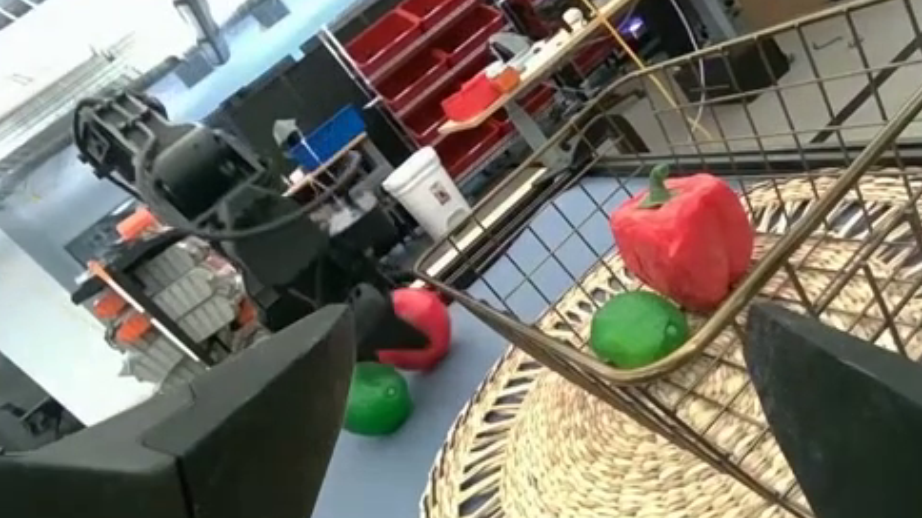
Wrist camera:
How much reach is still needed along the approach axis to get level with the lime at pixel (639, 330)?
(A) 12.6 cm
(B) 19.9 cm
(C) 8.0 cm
(B) 19.9 cm
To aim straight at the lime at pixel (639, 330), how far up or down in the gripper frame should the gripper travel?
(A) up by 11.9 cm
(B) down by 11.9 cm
(B) down by 11.9 cm
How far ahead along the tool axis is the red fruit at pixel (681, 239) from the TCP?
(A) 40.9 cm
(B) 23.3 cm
(B) 23.3 cm
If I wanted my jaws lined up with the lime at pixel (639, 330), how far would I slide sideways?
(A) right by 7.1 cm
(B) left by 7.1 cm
(A) right by 7.1 cm
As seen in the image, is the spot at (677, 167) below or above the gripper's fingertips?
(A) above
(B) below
(A) above
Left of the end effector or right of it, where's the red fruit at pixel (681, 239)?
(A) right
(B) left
(A) right
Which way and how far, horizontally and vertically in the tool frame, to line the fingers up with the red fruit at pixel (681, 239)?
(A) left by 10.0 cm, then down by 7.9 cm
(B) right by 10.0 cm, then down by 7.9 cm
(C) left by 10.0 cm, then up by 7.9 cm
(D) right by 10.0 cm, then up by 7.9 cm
(B) right by 10.0 cm, then down by 7.9 cm
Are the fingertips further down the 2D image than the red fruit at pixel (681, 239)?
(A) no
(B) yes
(B) yes
